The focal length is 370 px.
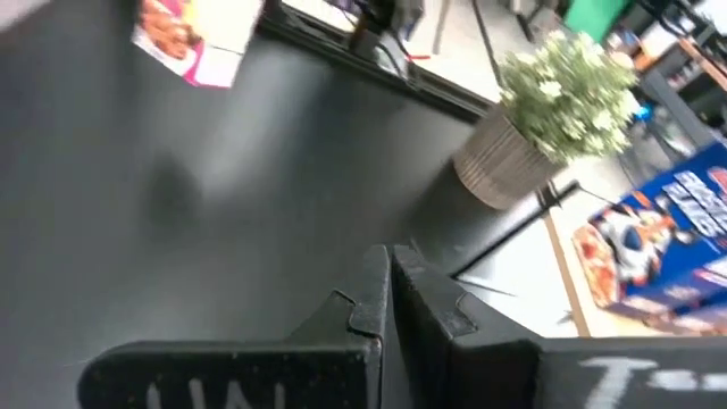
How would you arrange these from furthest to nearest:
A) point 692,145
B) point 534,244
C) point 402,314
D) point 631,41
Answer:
point 631,41
point 692,145
point 534,244
point 402,314

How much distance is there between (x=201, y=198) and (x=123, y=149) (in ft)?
0.287

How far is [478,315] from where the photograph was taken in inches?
2.61

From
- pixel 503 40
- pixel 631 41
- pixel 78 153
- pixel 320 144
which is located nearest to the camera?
pixel 78 153

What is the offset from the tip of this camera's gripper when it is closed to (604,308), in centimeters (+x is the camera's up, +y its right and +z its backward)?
(-6.0, 17.2, -16.6)

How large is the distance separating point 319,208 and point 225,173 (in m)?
0.105

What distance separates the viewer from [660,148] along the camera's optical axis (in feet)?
10.060

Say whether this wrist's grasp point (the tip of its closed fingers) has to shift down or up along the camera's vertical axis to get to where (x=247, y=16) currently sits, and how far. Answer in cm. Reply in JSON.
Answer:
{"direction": "up", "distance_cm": 17.6}

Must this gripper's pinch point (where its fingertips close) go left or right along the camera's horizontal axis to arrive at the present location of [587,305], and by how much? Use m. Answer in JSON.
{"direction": "right", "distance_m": 0.159}

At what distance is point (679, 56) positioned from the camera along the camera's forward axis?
3.265m

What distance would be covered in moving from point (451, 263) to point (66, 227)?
38.0cm

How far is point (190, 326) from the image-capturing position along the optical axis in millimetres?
288

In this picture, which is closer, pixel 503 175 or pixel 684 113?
pixel 503 175

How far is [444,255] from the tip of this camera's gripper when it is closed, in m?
0.356

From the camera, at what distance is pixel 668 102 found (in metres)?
3.089

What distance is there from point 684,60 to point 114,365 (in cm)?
448.0

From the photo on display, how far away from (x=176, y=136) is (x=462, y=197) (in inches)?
14.73

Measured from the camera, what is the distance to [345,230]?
0.409 meters

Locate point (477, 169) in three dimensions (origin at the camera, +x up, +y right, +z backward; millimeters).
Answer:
(48, 165, -526)

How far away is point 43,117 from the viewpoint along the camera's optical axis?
33.9 centimetres

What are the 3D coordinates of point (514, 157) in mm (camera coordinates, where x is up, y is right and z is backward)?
(60, 198, -480)

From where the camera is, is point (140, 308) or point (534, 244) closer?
point (140, 308)

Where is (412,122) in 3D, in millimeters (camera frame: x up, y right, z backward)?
(131, 83, -596)

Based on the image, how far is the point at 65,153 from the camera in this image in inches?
12.86

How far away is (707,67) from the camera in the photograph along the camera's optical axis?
3.059 metres

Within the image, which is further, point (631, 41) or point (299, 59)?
point (631, 41)

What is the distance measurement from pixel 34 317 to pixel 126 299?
5.4cm
